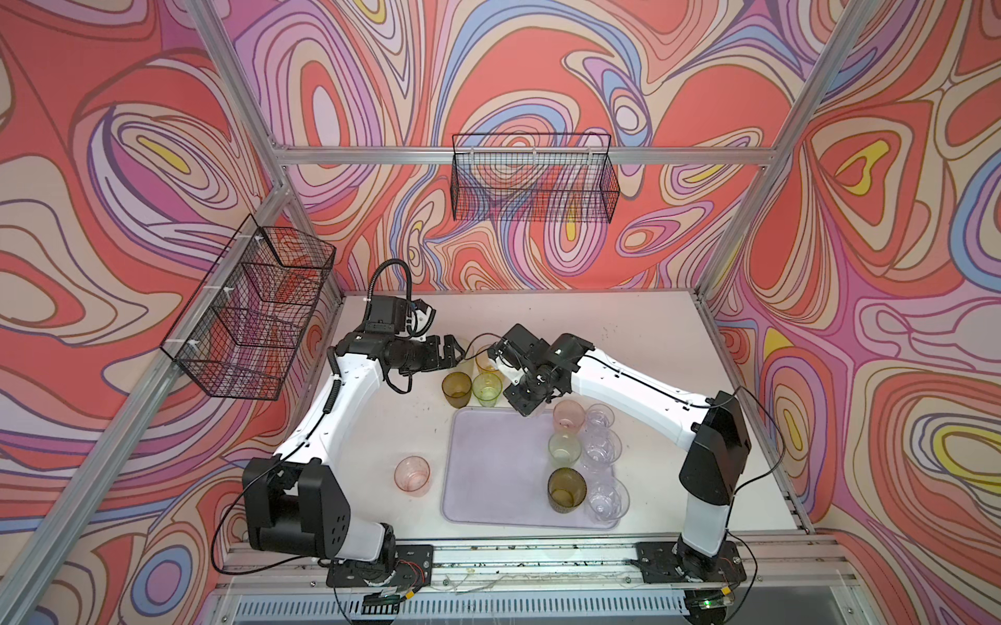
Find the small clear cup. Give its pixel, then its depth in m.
(602, 415), 0.908 m
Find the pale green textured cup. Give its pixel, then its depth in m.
(564, 449), 0.895 m
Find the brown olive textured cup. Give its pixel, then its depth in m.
(566, 488), 0.834 m
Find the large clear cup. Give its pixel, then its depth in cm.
(609, 499), 82.3 cm
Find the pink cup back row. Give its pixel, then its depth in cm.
(569, 415), 92.3 cm
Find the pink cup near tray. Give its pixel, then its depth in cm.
(413, 474), 86.2 cm
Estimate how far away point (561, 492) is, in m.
0.84
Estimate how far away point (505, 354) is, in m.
0.66
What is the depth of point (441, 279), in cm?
123.5
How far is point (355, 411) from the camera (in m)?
0.52
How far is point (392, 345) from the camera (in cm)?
60.4
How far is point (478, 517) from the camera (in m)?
0.81
